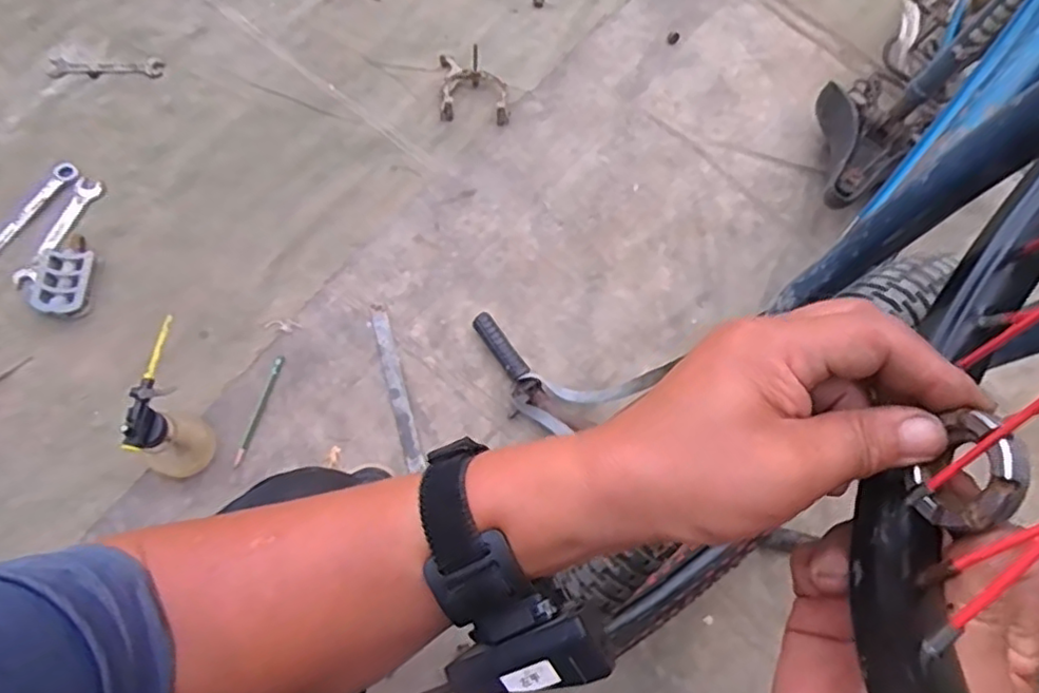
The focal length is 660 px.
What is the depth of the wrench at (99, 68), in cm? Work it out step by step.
Edges: (49, 66), (164, 68)
Real size across the view ≈ 17.4 cm
Apparent size = √((164 − 49)² + (68 − 66)²) = 115 px
Depth = focal length × real size ÷ apparent size = 660 × 17.4 ÷ 115 = 99.9 cm
